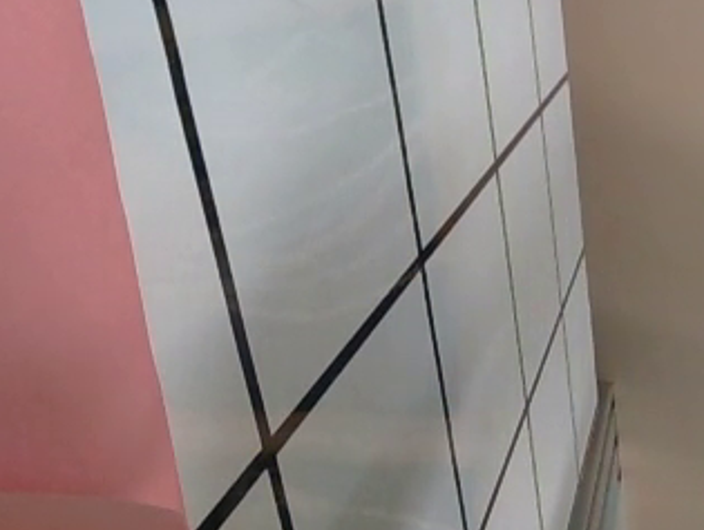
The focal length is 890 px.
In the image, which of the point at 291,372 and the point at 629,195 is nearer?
the point at 291,372

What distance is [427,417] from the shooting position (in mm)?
242

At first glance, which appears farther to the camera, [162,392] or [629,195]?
[629,195]

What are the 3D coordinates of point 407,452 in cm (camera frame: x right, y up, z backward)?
(1.4, -4.8, -22.7)

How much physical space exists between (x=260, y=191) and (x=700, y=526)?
0.578 meters

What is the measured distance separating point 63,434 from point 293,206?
77 mm

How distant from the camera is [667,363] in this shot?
600 mm

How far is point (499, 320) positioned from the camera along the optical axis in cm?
32.5

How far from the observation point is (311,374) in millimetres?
176

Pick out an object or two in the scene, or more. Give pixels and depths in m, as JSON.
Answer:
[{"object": "white table", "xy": [327, 121], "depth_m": 0.190}]

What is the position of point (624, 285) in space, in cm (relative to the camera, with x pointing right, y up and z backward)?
(17.5, -1.4, -58.8)

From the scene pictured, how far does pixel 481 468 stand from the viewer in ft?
0.959

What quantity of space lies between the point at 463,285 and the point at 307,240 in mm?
114

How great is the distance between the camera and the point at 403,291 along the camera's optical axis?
0.753 ft

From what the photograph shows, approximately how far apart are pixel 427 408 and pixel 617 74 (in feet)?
1.192

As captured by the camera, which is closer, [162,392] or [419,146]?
[162,392]

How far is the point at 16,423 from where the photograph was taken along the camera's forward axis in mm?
100

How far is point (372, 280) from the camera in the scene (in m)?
0.209
